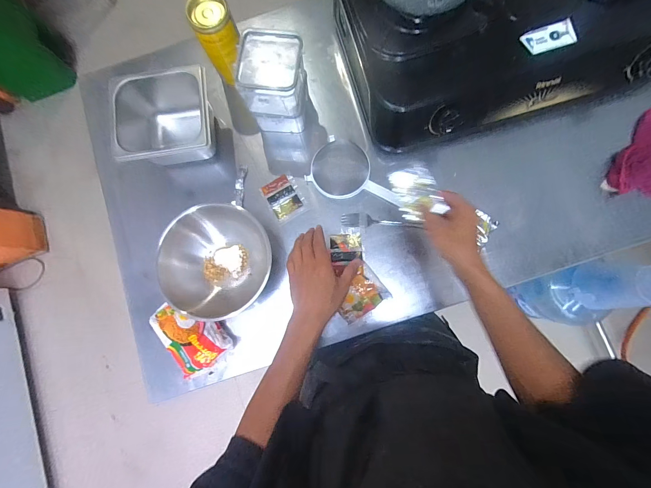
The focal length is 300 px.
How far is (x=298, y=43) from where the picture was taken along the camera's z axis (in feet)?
1.609

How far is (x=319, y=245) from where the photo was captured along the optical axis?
0.466 m

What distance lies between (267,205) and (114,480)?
174.3cm

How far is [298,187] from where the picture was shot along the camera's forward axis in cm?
58.0

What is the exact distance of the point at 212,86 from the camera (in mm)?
626

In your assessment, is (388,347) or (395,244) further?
(395,244)

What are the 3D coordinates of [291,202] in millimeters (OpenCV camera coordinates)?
(-67, -82, 578)

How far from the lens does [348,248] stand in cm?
51.9

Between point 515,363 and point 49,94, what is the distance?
8.493 feet

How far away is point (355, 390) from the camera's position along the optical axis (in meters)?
0.368

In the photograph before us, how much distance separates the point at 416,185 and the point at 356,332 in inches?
11.22

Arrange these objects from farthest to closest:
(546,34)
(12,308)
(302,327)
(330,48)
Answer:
(12,308)
(330,48)
(546,34)
(302,327)

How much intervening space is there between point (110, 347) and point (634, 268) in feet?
7.382

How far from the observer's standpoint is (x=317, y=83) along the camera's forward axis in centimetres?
62.6

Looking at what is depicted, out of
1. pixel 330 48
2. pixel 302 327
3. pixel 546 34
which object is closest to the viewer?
pixel 302 327

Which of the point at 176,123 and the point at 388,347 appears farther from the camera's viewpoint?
the point at 176,123

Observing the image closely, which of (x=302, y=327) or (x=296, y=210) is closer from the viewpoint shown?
(x=302, y=327)

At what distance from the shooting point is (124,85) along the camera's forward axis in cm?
55.4

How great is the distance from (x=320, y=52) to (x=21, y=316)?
1965 millimetres

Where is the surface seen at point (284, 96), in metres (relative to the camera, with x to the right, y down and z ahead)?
(-0.069, -0.246, 0.492)

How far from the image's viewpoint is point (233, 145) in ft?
2.023

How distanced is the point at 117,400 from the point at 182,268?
1.498 metres

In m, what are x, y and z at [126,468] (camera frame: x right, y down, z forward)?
(-0.968, 1.093, 1.443)
